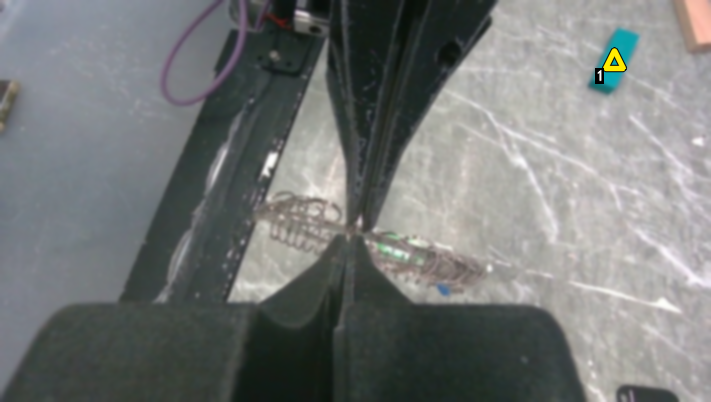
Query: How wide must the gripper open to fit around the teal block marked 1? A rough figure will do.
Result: 3cm
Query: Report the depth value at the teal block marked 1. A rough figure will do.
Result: 40cm
